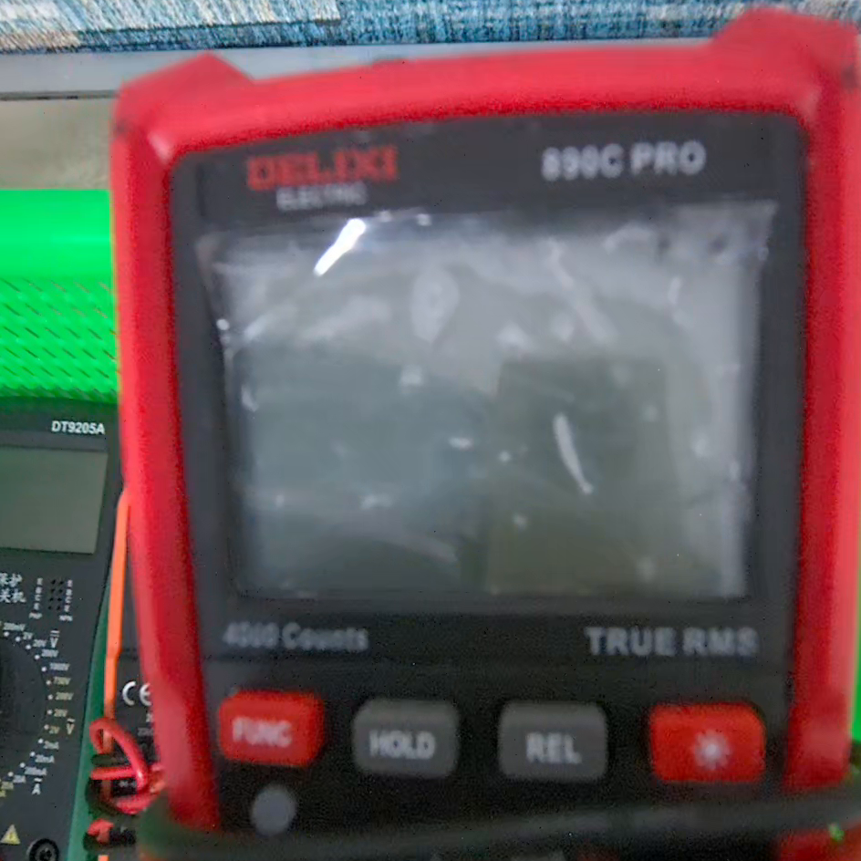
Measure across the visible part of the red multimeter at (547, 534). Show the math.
Physical size ≈ 8.1 cm
Endpoints: (136, 543), (860, 528)
Size in pixels = √((860 − 136)² + (543 − 528)²) = 724 px
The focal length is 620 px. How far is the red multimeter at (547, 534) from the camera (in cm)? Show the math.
Distance from the camera = focal length × physical size ÷ size in pixels = 620 × 8.1 ÷ 724 = 6.9 cm
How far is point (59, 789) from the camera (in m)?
0.21
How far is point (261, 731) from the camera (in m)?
0.07
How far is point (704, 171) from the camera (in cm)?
6.3
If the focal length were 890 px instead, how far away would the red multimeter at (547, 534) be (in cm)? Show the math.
Distance from the camera = focal length × physical size ÷ size in pixels = 890 × 8.1 ÷ 724 = 10.0 cm
